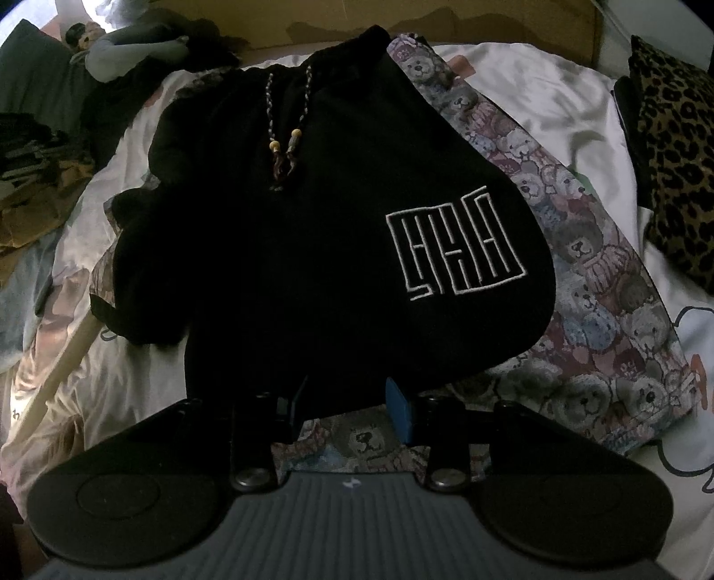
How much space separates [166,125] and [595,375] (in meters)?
0.516

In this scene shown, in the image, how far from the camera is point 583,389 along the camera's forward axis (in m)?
0.153

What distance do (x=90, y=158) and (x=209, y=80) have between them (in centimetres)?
34.0

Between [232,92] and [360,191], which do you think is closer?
[360,191]

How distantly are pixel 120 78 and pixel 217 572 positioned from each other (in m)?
0.835

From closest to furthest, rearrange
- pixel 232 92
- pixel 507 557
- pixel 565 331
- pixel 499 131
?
pixel 507 557
pixel 565 331
pixel 499 131
pixel 232 92

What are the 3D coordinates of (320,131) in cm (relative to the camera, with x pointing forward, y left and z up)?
(30.6, 3.3, 17.5)

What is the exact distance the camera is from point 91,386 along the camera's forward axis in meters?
0.256

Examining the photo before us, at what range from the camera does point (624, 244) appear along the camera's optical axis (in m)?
0.177

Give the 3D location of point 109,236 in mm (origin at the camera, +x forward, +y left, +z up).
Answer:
(367, 340, 94)

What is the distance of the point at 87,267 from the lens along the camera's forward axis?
357 millimetres

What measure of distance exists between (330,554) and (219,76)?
58.4 cm

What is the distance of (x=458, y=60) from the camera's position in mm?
337

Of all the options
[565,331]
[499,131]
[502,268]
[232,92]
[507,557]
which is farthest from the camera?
[232,92]

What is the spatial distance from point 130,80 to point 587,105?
2.592ft

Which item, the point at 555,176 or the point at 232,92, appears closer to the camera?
the point at 555,176

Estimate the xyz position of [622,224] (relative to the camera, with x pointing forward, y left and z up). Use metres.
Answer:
(0.194, -0.215, 0.063)

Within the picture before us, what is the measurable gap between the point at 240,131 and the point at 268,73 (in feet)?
0.432

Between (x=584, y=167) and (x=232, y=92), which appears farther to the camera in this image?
(x=232, y=92)

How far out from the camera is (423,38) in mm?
273

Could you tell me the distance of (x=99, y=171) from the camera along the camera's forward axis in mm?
480

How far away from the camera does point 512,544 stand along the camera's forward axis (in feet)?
0.124

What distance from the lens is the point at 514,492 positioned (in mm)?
49
